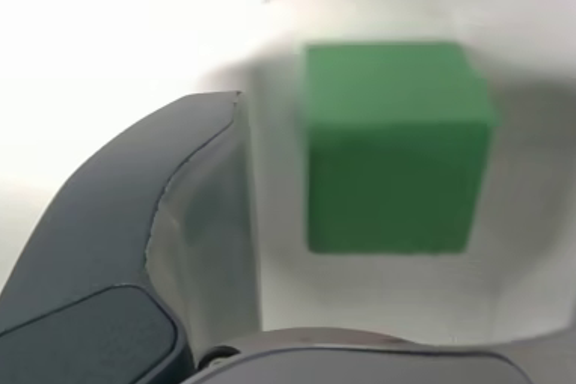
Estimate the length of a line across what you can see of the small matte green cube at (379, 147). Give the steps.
Actual size ≈ 3.7 cm
Edge pixels: (308, 147), (489, 147)
Size in the image = 489 − 308 = 181 px
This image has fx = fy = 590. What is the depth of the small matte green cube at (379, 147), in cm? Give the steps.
Distance = focal length × actual size / size in the image = 590 × 3.7 / 181 = 12.1 cm
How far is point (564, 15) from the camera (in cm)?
14.8
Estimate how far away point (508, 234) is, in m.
0.192
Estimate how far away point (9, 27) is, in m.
0.161
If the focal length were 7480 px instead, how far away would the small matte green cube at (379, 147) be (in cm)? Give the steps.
Distance = focal length × actual size / size in the image = 7480 × 3.7 / 181 = 152.9 cm
